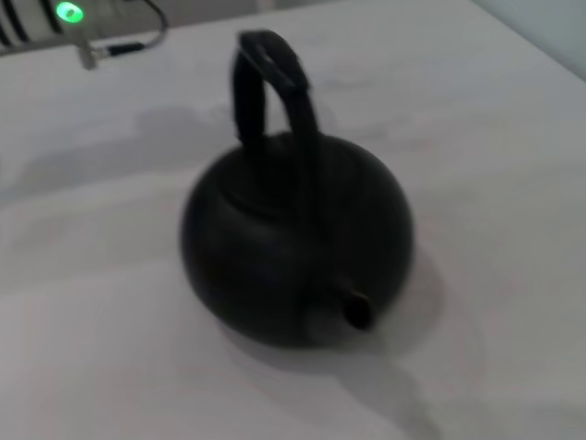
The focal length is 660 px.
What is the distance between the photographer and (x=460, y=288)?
40.1 centimetres

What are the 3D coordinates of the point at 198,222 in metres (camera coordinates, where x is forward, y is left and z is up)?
(0.351, 0.050, -0.001)

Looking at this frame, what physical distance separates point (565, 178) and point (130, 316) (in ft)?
1.03

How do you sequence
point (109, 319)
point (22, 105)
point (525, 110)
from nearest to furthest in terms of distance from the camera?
1. point (109, 319)
2. point (525, 110)
3. point (22, 105)

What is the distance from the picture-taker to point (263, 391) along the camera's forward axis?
35.5cm

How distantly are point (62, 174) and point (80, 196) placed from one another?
0.04m

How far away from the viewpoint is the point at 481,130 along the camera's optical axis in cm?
52.8

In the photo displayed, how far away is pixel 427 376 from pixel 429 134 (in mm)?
234

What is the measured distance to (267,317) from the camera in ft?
1.09

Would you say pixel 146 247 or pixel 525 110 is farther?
pixel 525 110

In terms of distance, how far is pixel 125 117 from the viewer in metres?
0.59

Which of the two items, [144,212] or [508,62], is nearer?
[144,212]

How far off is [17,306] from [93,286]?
4.6 centimetres

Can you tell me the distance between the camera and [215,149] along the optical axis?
0.54 m

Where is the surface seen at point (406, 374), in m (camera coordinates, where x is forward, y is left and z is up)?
(0.357, -0.061, -0.083)

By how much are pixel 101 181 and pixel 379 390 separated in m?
0.28

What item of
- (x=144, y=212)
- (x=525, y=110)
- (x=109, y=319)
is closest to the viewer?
(x=109, y=319)

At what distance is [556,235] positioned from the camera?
0.43 metres

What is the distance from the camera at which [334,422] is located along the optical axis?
338 mm

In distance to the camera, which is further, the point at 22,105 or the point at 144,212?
the point at 22,105

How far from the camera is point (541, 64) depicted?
1.974ft

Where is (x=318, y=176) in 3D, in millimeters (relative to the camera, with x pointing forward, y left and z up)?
(307, -12, 20)

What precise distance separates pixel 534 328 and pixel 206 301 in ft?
0.60
